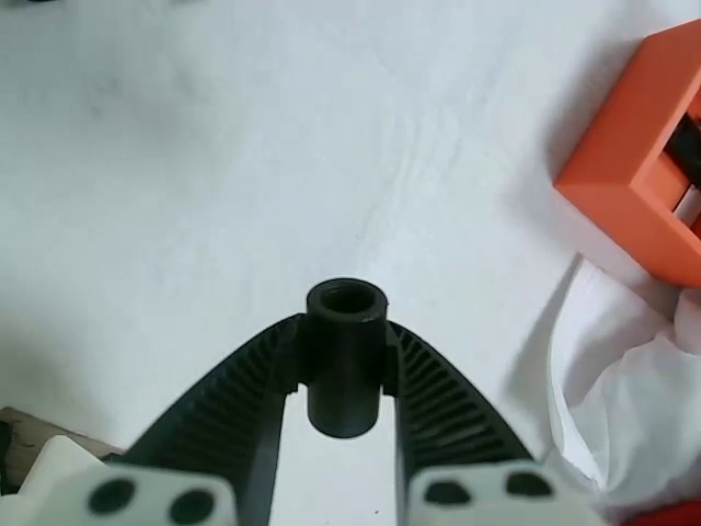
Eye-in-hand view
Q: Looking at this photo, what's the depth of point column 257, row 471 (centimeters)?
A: 8.4 centimeters
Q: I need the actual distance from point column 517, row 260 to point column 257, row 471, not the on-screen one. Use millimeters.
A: 211 millimeters
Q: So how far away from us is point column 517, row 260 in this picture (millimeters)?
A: 265 millimeters
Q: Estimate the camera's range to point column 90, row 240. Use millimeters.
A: 197 millimeters
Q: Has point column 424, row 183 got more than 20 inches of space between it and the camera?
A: no
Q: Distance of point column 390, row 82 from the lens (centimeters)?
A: 22.8 centimeters
